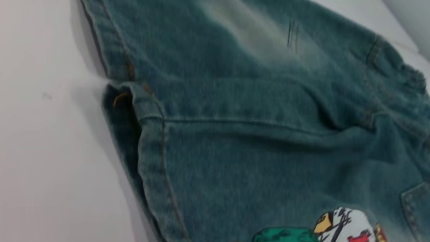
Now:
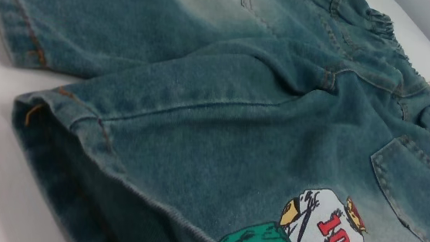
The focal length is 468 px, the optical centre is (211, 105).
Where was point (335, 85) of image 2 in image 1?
[373, 124]
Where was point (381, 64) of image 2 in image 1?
[413, 114]
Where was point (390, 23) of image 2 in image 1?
[423, 79]
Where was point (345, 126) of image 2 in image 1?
[378, 162]
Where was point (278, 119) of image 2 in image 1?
[318, 148]
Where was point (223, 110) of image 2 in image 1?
[272, 132]
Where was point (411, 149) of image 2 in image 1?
out of view
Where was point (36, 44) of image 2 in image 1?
[128, 61]
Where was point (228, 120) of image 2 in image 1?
[275, 141]
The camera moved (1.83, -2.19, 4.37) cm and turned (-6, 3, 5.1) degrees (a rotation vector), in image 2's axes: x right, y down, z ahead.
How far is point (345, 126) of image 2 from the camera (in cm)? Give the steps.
Match in image 1: (378, 162)
Lens distortion: small
Without the rotation = (378, 162) rotated by (6, -3, -5.1) degrees = (352, 99)
Disparity in y = 99 - 126 = -27 px
Pixels from centre = 99 - 105 = -6 px
Depth = (focal length · move down - pixels from centre · move ahead) / disparity = (468 · (-2.19) - (-6) · 4.37) / (-27) = (-1024.92 - (-26.22)) / (-27) = -998.7 / (-27) = 37.0 cm
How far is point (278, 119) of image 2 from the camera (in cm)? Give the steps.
Match in image 1: (318, 148)
Lens distortion: small
Without the rotation = (318, 148) rotated by (6, -3, -5.1) degrees = (293, 90)
Disparity in y = 90 - 119 = -29 px
Pixels from centre = 90 - 105 = -15 px
Depth = (focal length · move down - pixels from centre · move ahead) / disparity = (468 · (-2.19) - (-15) · 4.37) / (-29) = (-1024.92 - (-65.55)) / (-29) = -959.37 / (-29) = 33.1 cm
